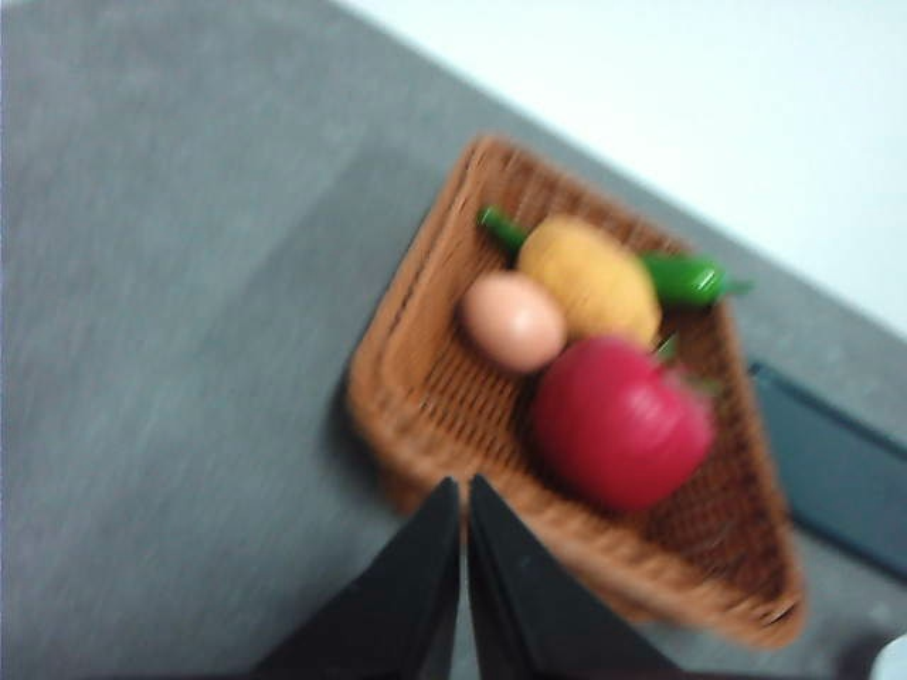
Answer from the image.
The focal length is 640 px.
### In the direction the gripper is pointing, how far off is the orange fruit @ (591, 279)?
23.4 cm

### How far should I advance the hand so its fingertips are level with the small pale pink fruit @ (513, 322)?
19.7 cm

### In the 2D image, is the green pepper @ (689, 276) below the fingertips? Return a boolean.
false

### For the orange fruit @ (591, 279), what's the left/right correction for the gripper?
right 6.8 cm

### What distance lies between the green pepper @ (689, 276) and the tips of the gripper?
31.9 cm

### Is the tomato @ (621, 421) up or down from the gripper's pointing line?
down

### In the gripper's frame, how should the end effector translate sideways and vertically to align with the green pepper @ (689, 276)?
right 13.9 cm and down 3.2 cm

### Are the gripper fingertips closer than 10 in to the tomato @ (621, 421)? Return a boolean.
true

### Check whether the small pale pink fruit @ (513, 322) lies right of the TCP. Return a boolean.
true

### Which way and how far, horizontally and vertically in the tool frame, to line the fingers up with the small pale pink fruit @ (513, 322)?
right 2.4 cm and down 3.2 cm

